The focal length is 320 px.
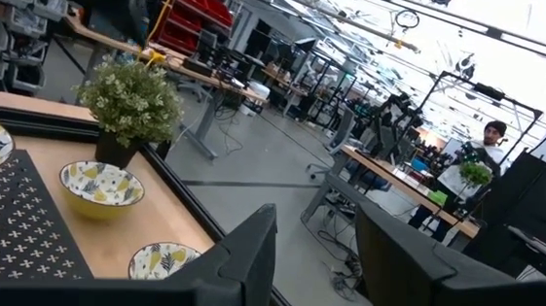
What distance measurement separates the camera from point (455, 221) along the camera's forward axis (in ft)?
7.408

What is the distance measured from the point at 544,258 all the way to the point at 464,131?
6.128 ft

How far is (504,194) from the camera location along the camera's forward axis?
234.4 cm

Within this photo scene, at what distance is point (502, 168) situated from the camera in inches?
100.25

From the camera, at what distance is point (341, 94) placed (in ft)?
16.059

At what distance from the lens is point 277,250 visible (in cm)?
228.3

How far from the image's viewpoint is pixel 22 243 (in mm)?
240

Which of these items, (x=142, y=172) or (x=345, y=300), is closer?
(x=142, y=172)

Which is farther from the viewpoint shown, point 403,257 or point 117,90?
point 117,90

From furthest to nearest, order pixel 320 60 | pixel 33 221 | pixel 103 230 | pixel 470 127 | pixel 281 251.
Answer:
1. pixel 320 60
2. pixel 470 127
3. pixel 281 251
4. pixel 103 230
5. pixel 33 221

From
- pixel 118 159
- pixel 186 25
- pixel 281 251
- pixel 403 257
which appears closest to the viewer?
pixel 403 257

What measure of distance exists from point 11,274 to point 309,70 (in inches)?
198.24

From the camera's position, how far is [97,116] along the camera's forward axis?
21.73 inches

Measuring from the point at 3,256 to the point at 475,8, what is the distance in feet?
15.327

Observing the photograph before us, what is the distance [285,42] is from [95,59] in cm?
324.6

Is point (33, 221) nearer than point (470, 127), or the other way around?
point (33, 221)

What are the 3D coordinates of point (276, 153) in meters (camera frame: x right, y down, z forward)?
(0.057, 0.015, 4.213)

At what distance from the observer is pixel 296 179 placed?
3.714 meters

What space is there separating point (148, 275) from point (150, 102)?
30.6 cm

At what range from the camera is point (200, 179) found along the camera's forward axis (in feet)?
8.453

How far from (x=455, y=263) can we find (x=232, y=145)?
3629 millimetres

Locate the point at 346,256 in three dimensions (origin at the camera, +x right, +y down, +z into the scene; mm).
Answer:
(655, 920, 2709)

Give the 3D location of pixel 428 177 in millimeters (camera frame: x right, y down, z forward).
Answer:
(1340, 209, 2625)
